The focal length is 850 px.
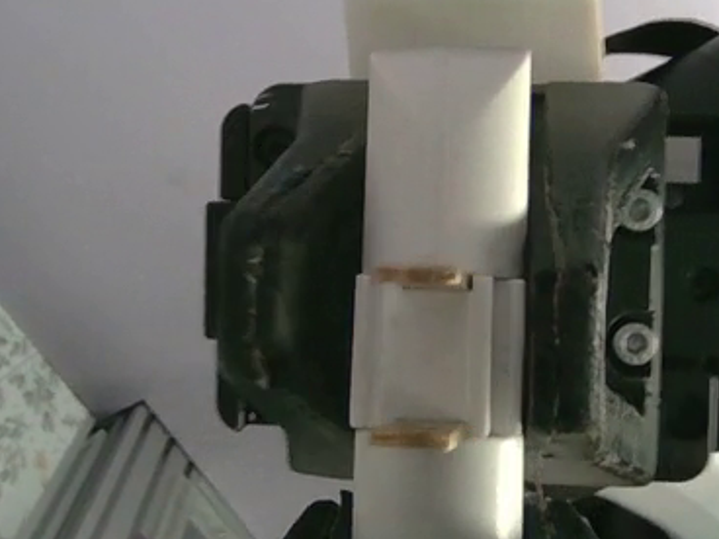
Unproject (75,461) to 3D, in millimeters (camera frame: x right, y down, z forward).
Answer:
(-211, 143, 654)

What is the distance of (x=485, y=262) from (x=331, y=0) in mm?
580

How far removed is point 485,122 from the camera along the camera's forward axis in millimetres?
86

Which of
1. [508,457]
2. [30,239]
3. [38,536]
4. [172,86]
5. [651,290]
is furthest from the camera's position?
[30,239]

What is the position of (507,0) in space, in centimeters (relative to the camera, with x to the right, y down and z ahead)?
(2.8, -5.1, 15.6)

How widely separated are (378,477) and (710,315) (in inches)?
3.75

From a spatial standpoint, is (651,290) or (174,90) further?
(174,90)

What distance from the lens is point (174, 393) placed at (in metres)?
0.766

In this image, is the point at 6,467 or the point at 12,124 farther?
the point at 12,124

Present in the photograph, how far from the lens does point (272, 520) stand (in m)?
0.823

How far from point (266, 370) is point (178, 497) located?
0.691m

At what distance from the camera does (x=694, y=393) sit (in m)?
0.155

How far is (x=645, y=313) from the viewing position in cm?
13.0

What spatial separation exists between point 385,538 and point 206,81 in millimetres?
607

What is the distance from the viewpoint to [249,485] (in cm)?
80.7

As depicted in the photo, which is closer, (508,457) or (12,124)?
(508,457)

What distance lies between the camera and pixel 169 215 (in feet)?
2.289

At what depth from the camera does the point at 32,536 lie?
578 millimetres

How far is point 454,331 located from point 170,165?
62.4 centimetres

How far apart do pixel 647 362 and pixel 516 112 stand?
0.061m

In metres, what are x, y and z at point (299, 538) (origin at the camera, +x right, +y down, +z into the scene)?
(-0.006, 0.026, 0.083)

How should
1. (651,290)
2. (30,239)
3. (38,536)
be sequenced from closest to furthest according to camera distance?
(651,290) → (38,536) → (30,239)

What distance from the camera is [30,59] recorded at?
647mm
